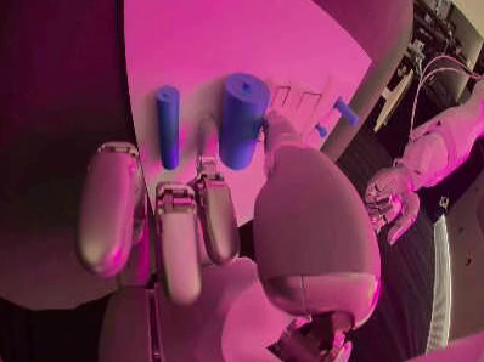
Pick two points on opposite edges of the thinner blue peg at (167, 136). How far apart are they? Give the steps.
Physical size ≈ 5.0 cm
Endpoints: (167, 85), (167, 169)
Apparent size = 169 - 85 = 84 px
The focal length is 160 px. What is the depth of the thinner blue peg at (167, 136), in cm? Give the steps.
Depth = focal length × physical size / apparent size = 160 × 5.0 / 84 = 9.5 cm
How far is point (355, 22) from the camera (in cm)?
14.6
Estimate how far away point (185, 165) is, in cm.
15.3
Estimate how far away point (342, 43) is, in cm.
15.9
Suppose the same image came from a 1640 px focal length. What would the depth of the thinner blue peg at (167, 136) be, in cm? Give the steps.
Depth = focal length × physical size / apparent size = 1640 × 5.0 / 84 = 97.6 cm
